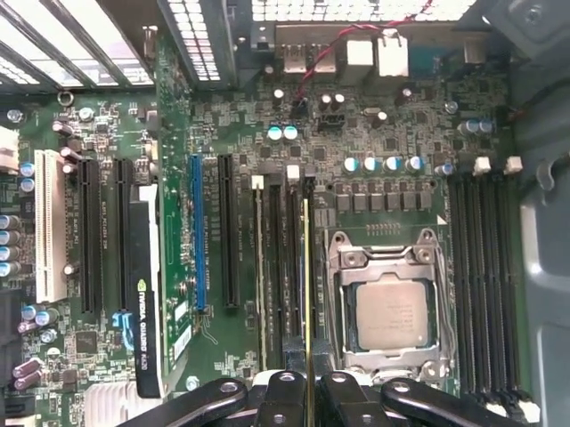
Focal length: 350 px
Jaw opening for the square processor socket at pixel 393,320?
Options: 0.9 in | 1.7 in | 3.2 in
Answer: 1.7 in
